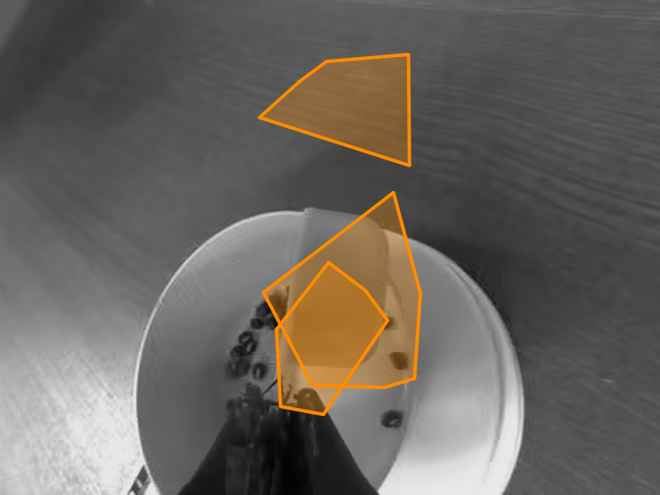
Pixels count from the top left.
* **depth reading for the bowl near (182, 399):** 0.191 m
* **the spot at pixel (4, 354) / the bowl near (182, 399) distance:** 0.306 m
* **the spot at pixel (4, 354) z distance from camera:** 0.383 m
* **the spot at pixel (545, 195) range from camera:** 0.223 m
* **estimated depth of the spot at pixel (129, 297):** 0.331 m
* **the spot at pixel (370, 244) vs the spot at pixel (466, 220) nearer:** the spot at pixel (370, 244)
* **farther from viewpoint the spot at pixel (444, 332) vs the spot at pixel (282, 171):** the spot at pixel (282, 171)
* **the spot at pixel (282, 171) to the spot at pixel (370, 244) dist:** 0.201 m
